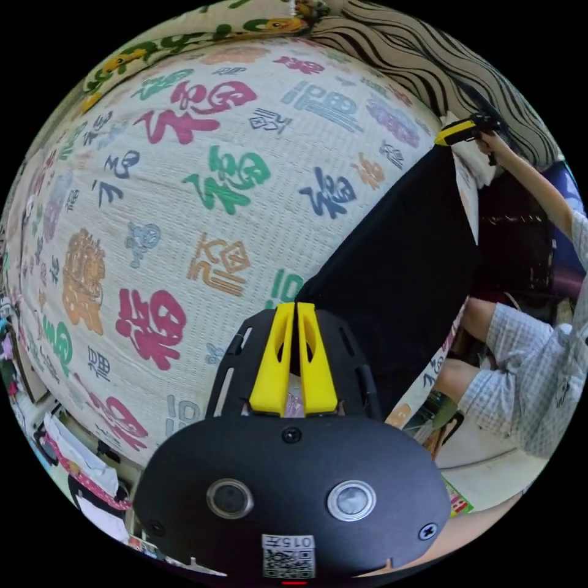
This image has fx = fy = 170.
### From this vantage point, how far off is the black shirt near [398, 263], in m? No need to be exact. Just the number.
0.25

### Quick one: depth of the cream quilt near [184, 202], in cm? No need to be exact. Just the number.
16

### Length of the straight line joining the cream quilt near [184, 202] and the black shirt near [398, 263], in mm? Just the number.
327

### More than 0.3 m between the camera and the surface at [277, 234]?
No.

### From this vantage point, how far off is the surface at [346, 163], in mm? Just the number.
204

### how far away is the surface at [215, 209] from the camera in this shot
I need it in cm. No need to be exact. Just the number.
18

